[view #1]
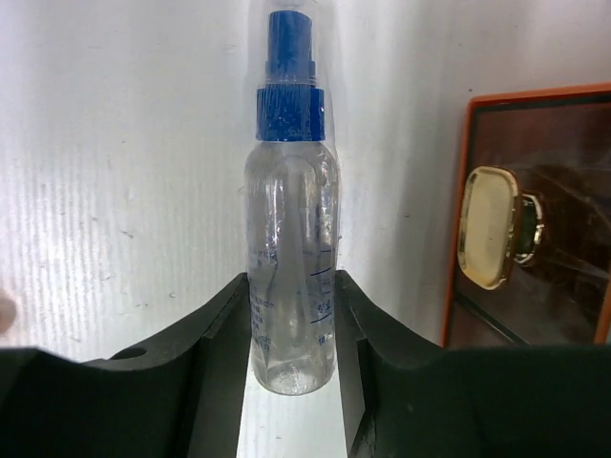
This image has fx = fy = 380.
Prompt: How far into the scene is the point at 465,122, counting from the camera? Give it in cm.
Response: 14.9 centimeters

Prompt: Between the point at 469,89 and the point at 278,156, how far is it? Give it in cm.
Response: 8.6 centimeters

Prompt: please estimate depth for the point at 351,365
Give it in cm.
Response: 8.9 centimeters

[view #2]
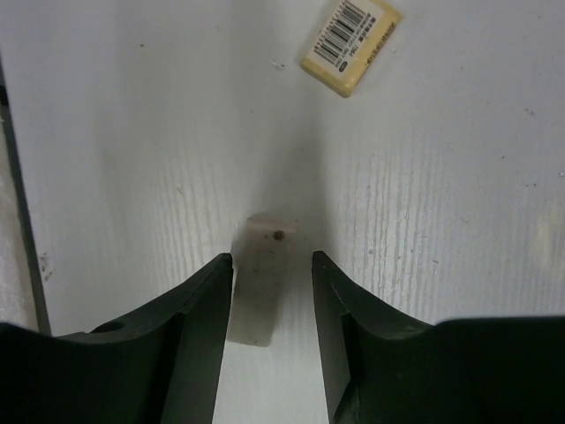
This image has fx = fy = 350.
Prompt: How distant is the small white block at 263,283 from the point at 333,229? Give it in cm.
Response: 3.7 centimeters

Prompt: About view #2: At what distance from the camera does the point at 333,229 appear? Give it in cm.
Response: 14.8 centimeters

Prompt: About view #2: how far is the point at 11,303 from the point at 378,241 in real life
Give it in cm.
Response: 17.3 centimeters

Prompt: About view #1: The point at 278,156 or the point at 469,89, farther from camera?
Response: The point at 469,89

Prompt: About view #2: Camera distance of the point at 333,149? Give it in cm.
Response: 14.0 centimeters

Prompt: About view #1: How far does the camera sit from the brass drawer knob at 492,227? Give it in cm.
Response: 11.6 centimeters

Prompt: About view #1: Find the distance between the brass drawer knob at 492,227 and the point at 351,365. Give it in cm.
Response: 6.4 centimeters

